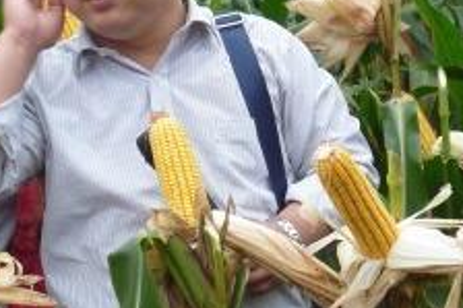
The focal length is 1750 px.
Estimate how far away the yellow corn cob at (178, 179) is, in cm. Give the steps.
Opposite edges: (162, 115), (193, 228)
Physical span ≈ 16.2 cm
Span in pixels = √((193 - 162)² + (228 - 115)²) = 117 px
Depth = focal length × physical span / span in pixels = 1750 × 16.2 / 117 = 242.3 cm
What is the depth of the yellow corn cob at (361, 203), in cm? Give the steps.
Opposite edges: (325, 148), (387, 258)
Physical span ≈ 17.1 cm
Span in pixels = √((387 - 325)² + (258 - 148)²) = 126 px
Depth = focal length × physical span / span in pixels = 1750 × 17.1 / 126 = 237.5 cm
